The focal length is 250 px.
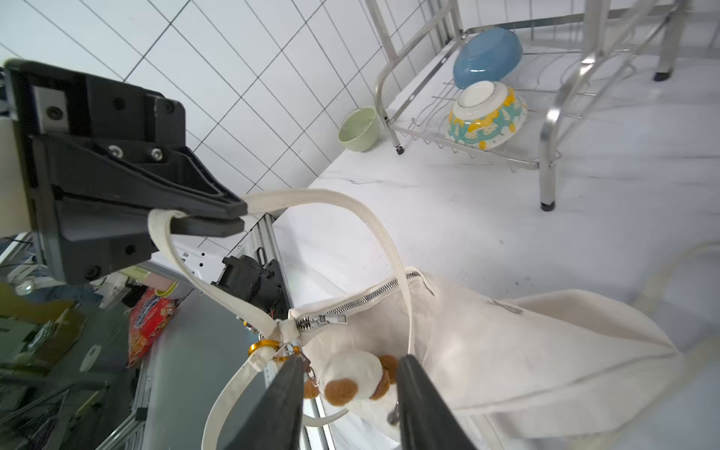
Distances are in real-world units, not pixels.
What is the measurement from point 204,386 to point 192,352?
4.83 inches

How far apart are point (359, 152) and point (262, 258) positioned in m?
0.38

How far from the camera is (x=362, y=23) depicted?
641 mm

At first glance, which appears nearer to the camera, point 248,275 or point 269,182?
point 248,275

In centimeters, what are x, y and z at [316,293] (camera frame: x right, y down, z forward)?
(-7.0, 13.2, 52.2)

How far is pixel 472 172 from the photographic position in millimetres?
448

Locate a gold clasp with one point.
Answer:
(264, 343)

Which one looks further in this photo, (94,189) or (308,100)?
(308,100)

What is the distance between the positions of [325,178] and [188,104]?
1.160ft

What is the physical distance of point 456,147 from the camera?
388mm

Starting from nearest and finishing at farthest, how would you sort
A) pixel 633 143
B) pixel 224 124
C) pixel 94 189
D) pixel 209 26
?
pixel 94 189
pixel 633 143
pixel 209 26
pixel 224 124

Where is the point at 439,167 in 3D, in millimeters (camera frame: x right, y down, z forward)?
(177, -105, 496)

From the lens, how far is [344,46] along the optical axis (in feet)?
2.13

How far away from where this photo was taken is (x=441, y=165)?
19.58 inches

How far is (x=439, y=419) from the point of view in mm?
64

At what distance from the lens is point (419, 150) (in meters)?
0.55

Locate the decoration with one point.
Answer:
[350, 380]

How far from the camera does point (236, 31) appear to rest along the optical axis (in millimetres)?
544

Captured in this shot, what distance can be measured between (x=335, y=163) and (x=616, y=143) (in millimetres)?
556
